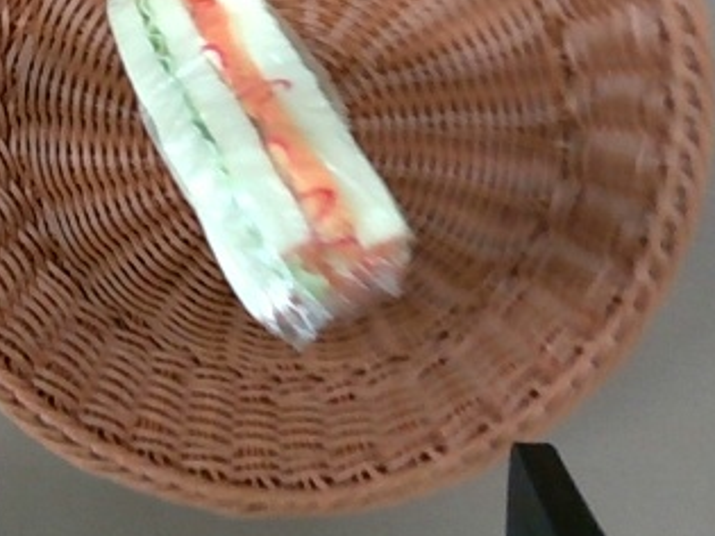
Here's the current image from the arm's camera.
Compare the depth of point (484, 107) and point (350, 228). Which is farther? Point (484, 107).
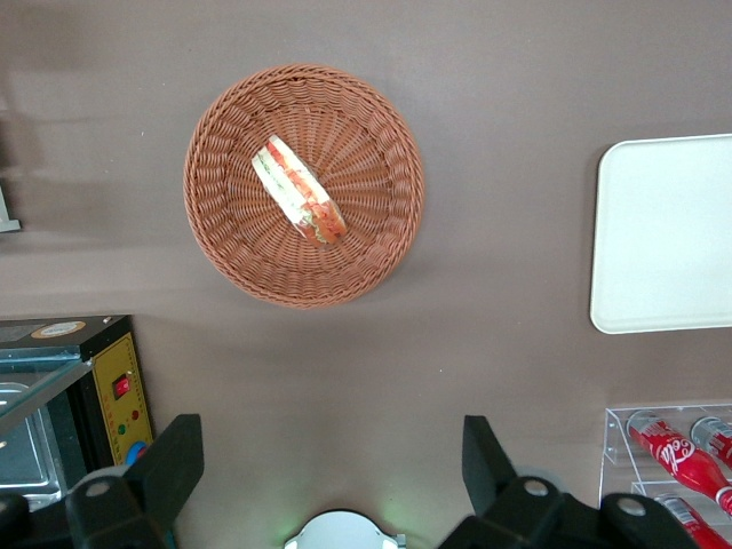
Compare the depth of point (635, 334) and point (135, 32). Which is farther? Point (635, 334).
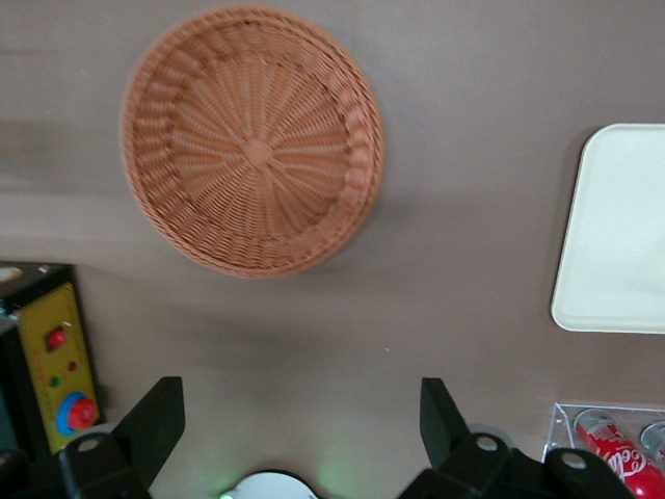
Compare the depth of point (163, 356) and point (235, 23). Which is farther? Point (163, 356).
